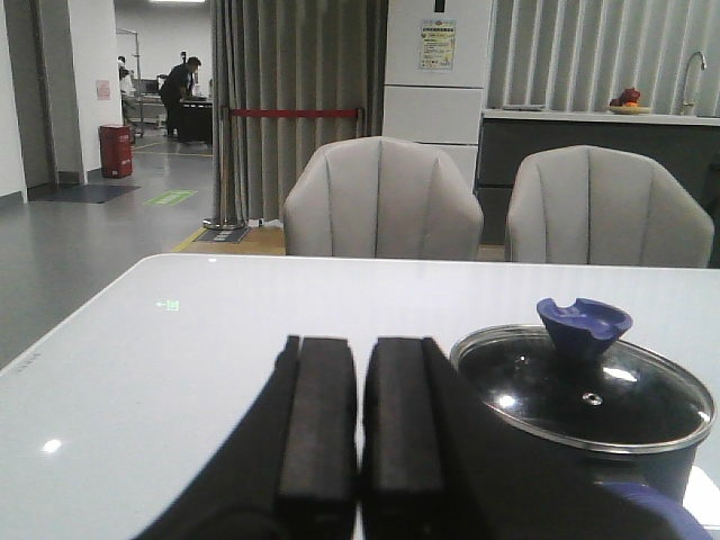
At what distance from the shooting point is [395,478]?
78 millimetres

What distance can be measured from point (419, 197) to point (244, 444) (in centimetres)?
121.8

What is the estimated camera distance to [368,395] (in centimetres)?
9.7

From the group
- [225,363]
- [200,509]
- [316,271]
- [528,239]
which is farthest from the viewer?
[528,239]

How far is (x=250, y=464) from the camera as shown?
0.245 feet

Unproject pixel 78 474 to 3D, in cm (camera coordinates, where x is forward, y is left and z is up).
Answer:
(40.6, 20.4, -16.4)

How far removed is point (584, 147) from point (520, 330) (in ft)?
3.510

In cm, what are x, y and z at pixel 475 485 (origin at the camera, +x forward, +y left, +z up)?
(6.8, -1.4, -2.9)

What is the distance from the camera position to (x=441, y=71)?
98.70 inches

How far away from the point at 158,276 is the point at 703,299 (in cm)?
80.5

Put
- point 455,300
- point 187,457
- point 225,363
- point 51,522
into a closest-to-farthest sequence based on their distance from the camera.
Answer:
point 51,522
point 187,457
point 225,363
point 455,300

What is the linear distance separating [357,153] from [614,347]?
951 millimetres

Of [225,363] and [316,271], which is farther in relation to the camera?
[316,271]

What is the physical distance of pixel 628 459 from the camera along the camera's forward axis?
31.1cm

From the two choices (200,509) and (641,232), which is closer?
(200,509)

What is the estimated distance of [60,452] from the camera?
428 mm

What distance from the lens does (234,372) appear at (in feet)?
1.823

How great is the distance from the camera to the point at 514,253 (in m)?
1.205

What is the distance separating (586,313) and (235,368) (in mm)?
343

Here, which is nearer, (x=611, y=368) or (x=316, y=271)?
(x=611, y=368)

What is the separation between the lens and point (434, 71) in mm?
2508

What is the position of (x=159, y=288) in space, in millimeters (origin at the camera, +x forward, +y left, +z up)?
(766, 277, -57)

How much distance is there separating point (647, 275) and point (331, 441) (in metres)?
0.969
